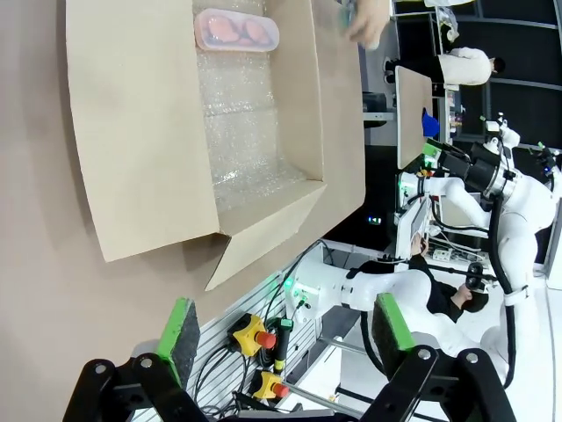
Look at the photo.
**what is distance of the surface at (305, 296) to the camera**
Roughly 952 mm from the viewpoint.

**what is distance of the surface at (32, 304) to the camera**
Roughly 259 mm from the viewpoint.

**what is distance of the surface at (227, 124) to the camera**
Roughly 458 mm from the viewpoint.

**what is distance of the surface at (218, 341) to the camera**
Roughly 716 mm from the viewpoint.

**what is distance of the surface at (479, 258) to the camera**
Roughly 4701 mm from the viewpoint.

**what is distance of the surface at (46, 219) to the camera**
Roughly 269 mm from the viewpoint.

